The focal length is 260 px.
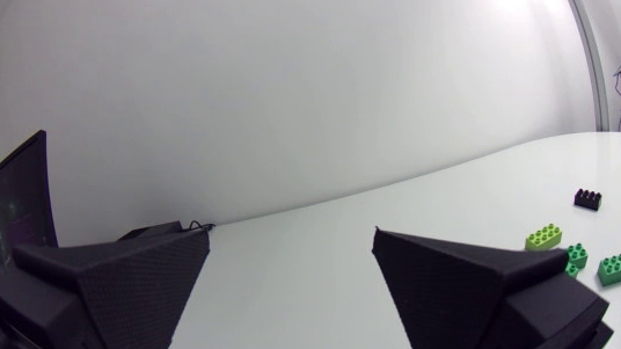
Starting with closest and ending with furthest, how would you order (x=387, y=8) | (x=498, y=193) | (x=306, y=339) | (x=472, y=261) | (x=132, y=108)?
(x=472, y=261) → (x=306, y=339) → (x=498, y=193) → (x=387, y=8) → (x=132, y=108)

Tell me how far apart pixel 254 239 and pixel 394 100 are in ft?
1.827

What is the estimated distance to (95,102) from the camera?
0.716 metres

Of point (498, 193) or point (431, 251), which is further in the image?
point (498, 193)

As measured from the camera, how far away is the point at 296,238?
595 millimetres

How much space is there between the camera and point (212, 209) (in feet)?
2.704

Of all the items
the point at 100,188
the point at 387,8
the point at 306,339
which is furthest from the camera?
the point at 100,188

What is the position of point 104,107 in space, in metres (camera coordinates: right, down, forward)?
(-0.748, -0.245, 0.723)

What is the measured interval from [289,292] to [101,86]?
94.6cm

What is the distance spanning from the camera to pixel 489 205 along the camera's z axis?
0.452 metres

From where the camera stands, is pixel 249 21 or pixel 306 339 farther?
pixel 249 21

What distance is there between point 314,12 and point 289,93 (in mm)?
261

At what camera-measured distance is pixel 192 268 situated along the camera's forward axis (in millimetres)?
97

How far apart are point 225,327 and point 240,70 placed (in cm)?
66.2

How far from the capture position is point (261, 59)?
70.3cm

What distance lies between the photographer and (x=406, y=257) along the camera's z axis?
0.306 ft

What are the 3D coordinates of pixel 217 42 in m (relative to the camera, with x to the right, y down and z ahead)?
(-0.275, -0.398, 0.685)

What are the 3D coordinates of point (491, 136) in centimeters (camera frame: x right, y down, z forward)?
(63.8, -12.7, 75.5)

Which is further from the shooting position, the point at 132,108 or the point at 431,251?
the point at 132,108

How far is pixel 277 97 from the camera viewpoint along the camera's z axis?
0.733 meters

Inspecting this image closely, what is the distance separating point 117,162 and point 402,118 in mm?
995

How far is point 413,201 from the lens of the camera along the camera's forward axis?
0.612 m

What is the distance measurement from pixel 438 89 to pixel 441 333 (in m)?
0.811
